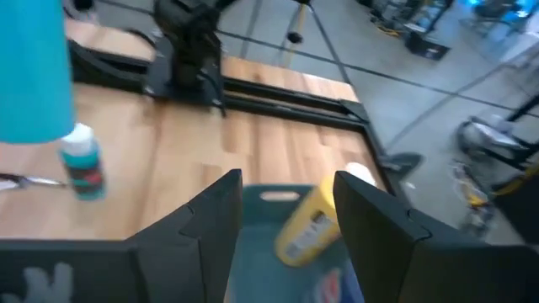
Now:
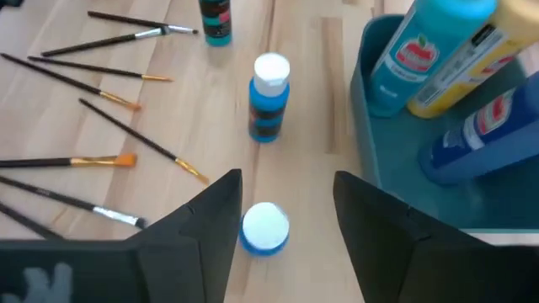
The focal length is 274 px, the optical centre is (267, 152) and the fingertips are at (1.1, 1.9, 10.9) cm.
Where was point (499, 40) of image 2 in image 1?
[330, 222]
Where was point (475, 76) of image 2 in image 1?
[322, 242]
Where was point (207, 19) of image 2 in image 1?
[74, 180]
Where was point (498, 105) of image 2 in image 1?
[333, 284]
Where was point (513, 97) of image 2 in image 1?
[341, 280]
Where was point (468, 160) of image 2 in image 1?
out of view
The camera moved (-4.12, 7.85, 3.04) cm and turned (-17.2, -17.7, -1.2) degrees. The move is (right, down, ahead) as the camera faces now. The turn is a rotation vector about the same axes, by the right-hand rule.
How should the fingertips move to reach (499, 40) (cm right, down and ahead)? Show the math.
Match in image 1: (330, 222)
Lens distortion: small
Without the rotation = (330, 222) rotated by (17.2, 17.7, 1.2) degrees = (425, 143)
Shift in y = 143 - 40 = 103 px
Pixels from centre = 143 - 152 = -9 px
Depth = (focal length * move down - pixels from centre * move ahead) / shift = (274 * 7.85 - (-9) * 3.04) / 103 = (2150.9 - (-27.36)) / 103 = 2178.26 / 103 = 21.1 cm
Right of the camera ≈ 18.1 cm
Down from the camera ≈ -8.8 cm
From the fingertips = (right, down, depth) - fingertips = (18.1, -8.8, 21.1) - (1.1, 1.9, 10.9) = (17.0, -10.7, 10.2) cm
Would the fingertips close on that exact spot? no
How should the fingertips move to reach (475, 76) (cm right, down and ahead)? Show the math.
Match in image 1: (322, 242)
Lens distortion: small
Without the rotation = (322, 242) rotated by (17.2, 17.7, 1.2) degrees = (412, 163)
Shift in y = 163 - 76 = 87 px
Pixels from centre = 163 - 152 = 11 px
Depth = (focal length * move down - pixels from centre * move ahead) / shift = (274 * 7.85 - 11 * 3.04) / 87 = (2150.9 - 33.44) / 87 = 2117.46 / 87 = 24.3 cm
Right of the camera ≈ 18.7 cm
Down from the camera ≈ -6.9 cm
From the fingertips = (right, down, depth) - fingertips = (18.7, -6.9, 24.3) - (1.1, 1.9, 10.9) = (17.6, -8.8, 13.4) cm
Would the fingertips close on that exact spot? no
